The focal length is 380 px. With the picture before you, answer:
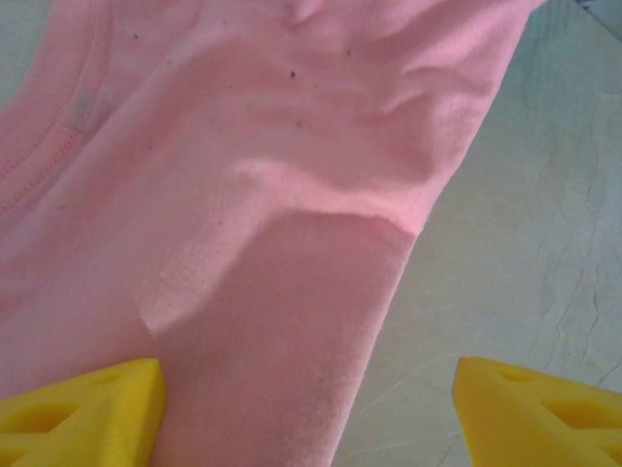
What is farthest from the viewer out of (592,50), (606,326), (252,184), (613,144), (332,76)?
(592,50)

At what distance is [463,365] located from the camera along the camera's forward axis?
0.090 meters

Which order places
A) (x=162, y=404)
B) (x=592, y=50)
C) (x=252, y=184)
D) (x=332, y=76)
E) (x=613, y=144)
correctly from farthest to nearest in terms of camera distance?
(x=592, y=50) > (x=613, y=144) > (x=332, y=76) > (x=252, y=184) > (x=162, y=404)

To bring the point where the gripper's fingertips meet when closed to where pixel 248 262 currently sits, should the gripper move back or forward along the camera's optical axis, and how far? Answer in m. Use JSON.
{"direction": "forward", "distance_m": 0.024}

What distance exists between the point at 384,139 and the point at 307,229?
50 mm

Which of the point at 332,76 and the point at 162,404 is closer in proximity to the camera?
the point at 162,404

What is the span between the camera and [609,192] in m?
0.241

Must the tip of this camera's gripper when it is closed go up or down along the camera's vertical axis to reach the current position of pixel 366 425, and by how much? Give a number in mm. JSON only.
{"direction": "down", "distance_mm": 28}

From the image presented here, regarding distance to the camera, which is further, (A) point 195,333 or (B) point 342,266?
(B) point 342,266

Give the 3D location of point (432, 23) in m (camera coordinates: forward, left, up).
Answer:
(0.156, -0.053, 0.087)

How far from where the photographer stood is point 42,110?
129 mm

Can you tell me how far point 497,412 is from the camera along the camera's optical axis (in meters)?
0.075

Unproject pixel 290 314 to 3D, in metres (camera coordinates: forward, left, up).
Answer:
(0.114, 0.005, -0.024)

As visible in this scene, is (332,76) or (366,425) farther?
(332,76)

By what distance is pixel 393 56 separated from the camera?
158 millimetres

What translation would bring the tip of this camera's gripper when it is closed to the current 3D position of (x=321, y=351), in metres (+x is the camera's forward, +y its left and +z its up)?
(0.018, -0.004, 0.001)

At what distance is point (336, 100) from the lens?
0.153 m

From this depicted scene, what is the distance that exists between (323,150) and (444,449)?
0.114m

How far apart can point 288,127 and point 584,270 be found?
0.175m

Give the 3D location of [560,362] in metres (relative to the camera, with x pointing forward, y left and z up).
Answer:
(0.167, -0.113, -0.056)

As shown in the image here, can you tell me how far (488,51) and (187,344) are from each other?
0.516 ft

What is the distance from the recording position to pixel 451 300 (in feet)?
0.523

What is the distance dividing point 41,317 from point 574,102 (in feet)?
1.113

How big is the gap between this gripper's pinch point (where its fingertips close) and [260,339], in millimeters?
21

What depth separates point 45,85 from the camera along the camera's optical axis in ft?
0.437

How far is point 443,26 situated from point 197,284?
0.140 metres

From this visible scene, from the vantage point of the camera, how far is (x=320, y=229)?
0.129 meters
